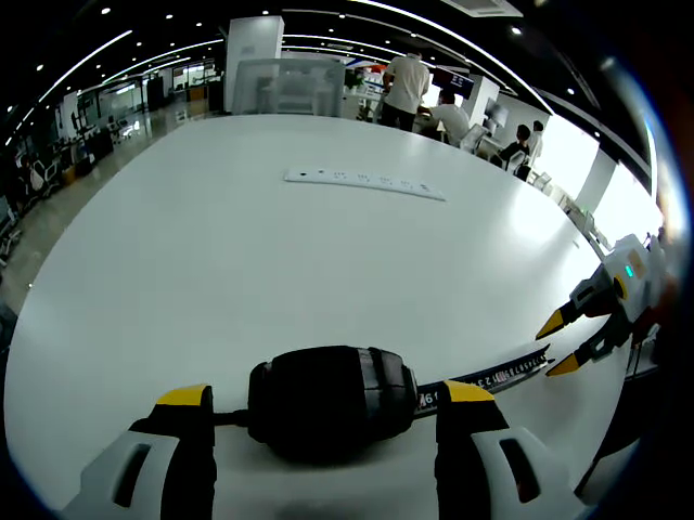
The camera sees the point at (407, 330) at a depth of 191 millimeters.
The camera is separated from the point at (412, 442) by 128 millimeters.
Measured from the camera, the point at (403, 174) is 417 millimeters away.
